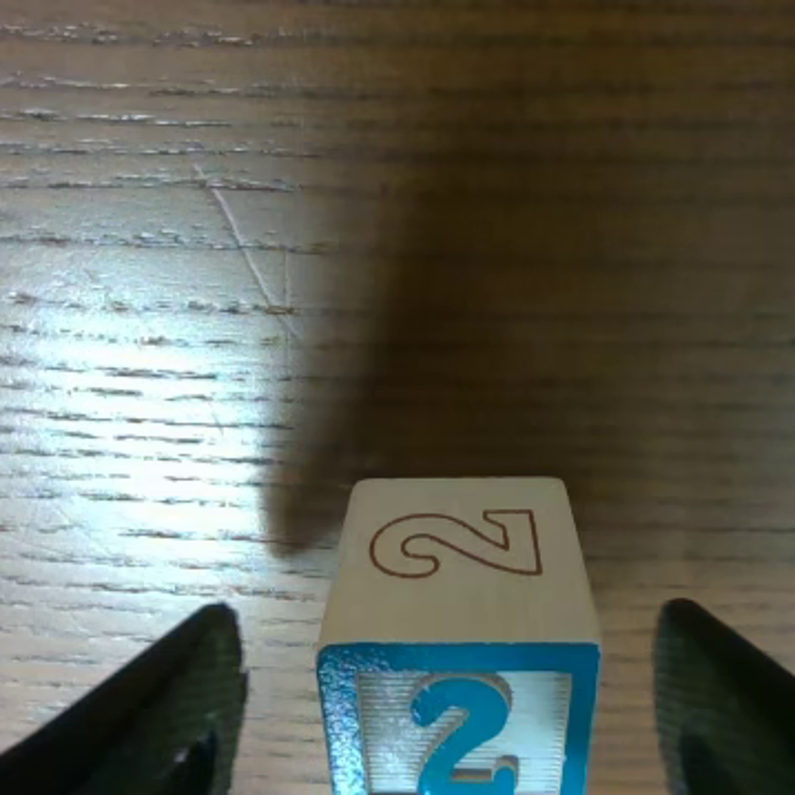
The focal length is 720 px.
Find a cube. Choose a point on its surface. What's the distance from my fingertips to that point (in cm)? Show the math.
Where the fingertips would meet: at (436, 659), depth ≈ 9.5 cm
Cube: at (461, 643), depth ≈ 7.2 cm
Forward = object depth − fingertip depth = 7.2 − 9.5 = -2.3 cm
Right of the fingertips ≈ 0.3 cm
Down from the fingertips ≈ -1.0 cm
Straight-line distance = √(forward² + right² + down²) = √((-2.3)² + 0.3² + (-1.0)²) = 2.5 cm
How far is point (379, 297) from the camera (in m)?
0.088
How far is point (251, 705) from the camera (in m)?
0.121
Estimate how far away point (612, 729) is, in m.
0.121
